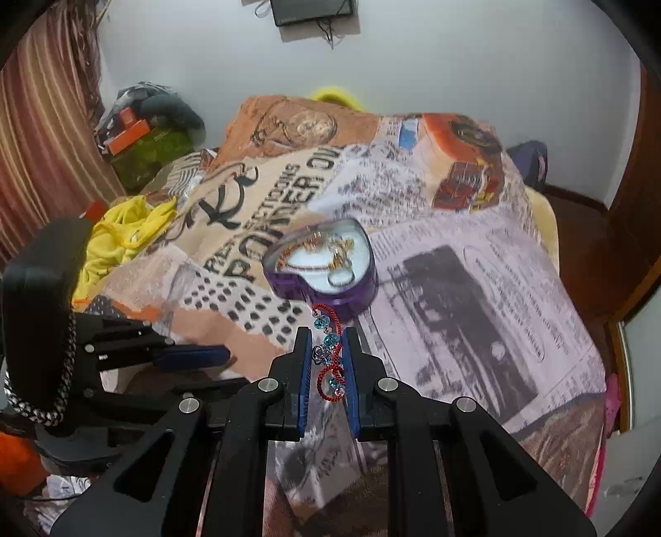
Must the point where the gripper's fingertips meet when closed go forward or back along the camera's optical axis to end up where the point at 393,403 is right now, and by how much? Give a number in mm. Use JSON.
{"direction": "back", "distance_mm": 59}

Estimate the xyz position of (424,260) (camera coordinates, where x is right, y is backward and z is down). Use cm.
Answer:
(9.6, -22.7, -1.2)

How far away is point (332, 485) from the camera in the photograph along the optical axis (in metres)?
0.11

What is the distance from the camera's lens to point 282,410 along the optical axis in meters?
0.07

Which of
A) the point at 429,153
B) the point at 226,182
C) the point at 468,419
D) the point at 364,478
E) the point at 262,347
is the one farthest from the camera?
the point at 429,153

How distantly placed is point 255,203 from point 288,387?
297 millimetres

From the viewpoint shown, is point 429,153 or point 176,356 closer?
point 176,356

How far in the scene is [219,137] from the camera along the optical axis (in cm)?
145.7

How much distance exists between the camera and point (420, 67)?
88.5 centimetres

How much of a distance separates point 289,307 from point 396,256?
0.365ft

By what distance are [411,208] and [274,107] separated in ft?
1.65

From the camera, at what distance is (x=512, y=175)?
0.37 m

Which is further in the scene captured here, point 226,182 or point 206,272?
point 226,182

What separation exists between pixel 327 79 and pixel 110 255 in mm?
1271

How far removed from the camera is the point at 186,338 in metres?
0.19

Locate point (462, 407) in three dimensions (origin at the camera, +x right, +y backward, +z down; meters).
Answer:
(0.043, -0.062, 0.042)

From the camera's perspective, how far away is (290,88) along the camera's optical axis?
44.79 inches

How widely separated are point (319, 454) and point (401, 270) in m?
0.17

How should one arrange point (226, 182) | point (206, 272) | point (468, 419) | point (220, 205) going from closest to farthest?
point (468, 419)
point (206, 272)
point (220, 205)
point (226, 182)

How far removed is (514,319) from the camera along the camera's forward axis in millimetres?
165

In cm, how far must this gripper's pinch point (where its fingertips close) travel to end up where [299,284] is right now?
8.4

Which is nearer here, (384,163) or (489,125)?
(384,163)

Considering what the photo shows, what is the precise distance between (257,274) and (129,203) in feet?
1.92

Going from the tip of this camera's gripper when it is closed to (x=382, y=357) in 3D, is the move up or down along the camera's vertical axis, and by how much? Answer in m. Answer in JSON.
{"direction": "down", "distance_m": 0.022}

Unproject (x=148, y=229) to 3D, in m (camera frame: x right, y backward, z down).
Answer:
(-0.402, -0.485, -0.100)

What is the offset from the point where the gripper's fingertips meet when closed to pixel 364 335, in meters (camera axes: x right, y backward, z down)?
(0.031, -0.057, 0.010)

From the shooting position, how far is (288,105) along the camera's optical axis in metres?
0.56
